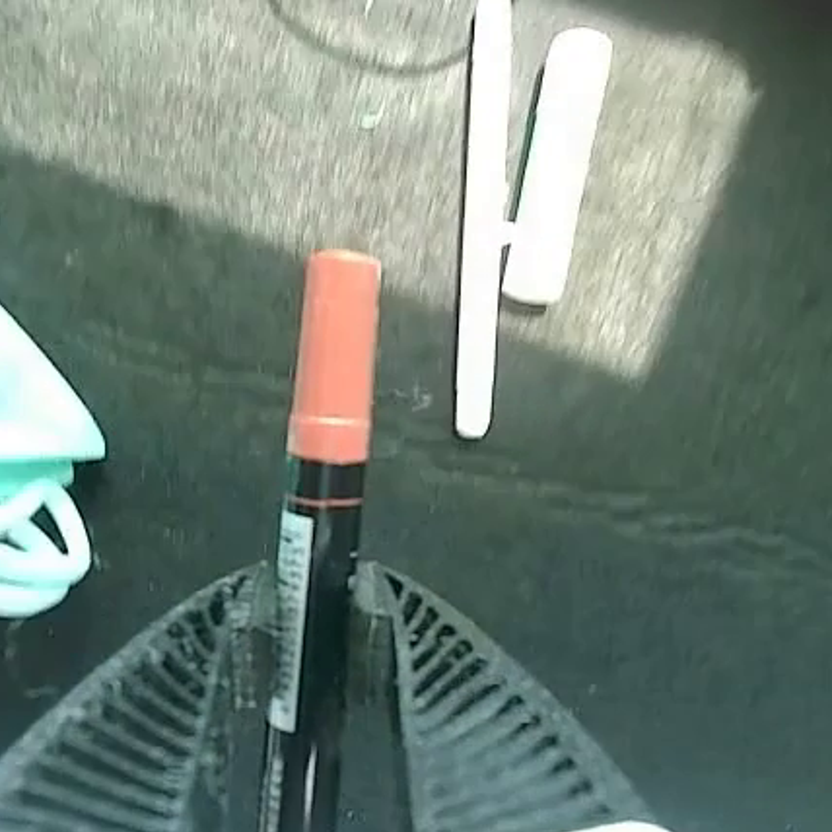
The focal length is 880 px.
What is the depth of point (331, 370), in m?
0.136
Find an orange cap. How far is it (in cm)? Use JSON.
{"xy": [335, 368], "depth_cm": 13.6}
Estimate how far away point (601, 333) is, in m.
0.307
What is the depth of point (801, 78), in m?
0.320
